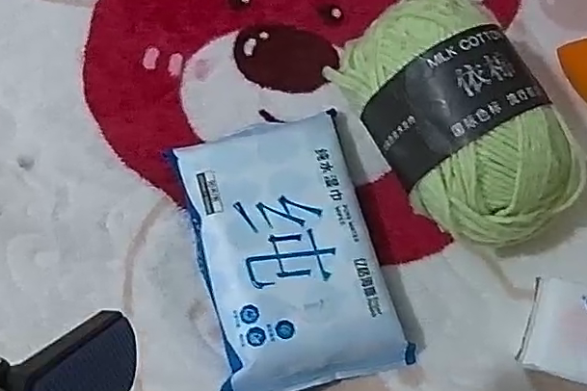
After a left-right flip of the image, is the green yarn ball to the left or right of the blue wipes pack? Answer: left
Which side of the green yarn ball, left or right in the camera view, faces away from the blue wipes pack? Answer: right
